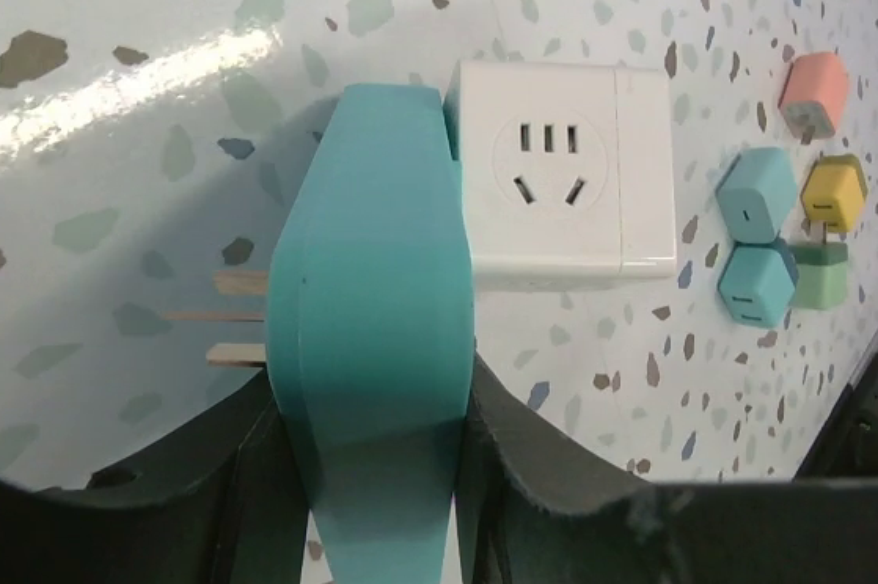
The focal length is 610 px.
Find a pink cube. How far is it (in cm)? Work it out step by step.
Pixel: (817, 88)
Opposite edges: (801, 137), (829, 52)
Size in the image = sqrt((829 - 801)^2 + (137 - 52)^2) = 89 px
Real size: about 5.7 cm
Distance = focal length * real size / size in the image = 610 * 5.7 / 89 = 39.1 cm
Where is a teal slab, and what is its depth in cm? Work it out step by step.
Pixel: (369, 292)
Opposite edges: (267, 337), (473, 337)
Size in the image = 473 - 267 = 206 px
Real size: about 3.1 cm
Distance = focal length * real size / size in the image = 610 * 3.1 / 206 = 9.2 cm
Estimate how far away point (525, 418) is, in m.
0.09
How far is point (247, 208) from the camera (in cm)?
18.9
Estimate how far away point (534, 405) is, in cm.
27.5
